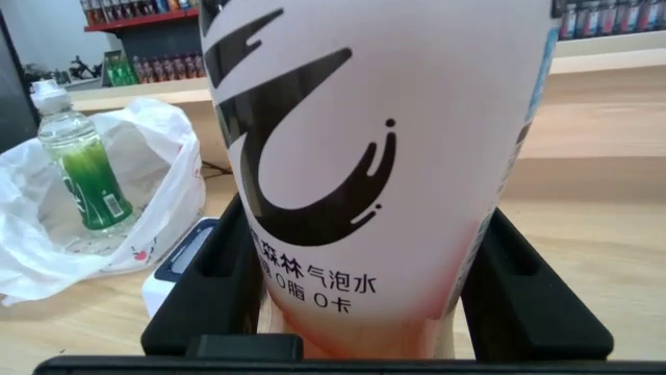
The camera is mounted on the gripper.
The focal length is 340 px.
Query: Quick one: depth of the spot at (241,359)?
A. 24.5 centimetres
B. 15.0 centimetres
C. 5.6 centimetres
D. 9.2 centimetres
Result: C. 5.6 centimetres
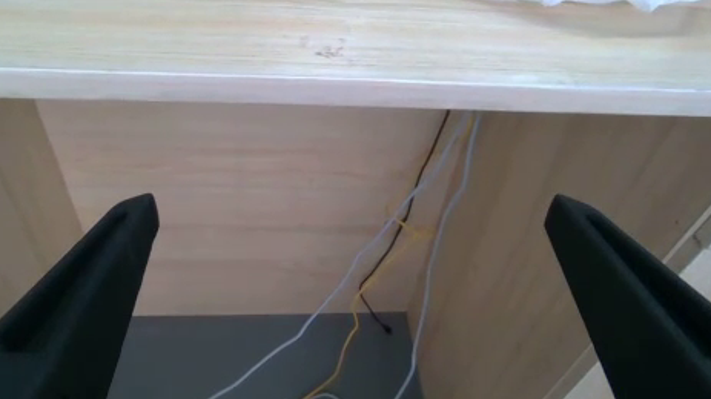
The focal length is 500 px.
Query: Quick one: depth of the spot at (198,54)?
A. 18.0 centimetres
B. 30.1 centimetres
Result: B. 30.1 centimetres
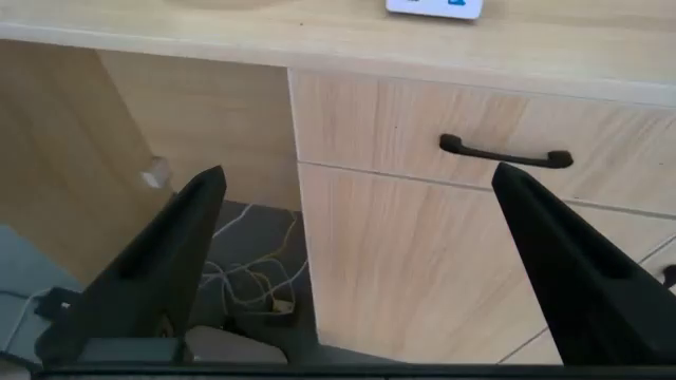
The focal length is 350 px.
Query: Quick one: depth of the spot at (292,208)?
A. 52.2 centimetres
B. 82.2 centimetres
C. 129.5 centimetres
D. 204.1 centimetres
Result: C. 129.5 centimetres
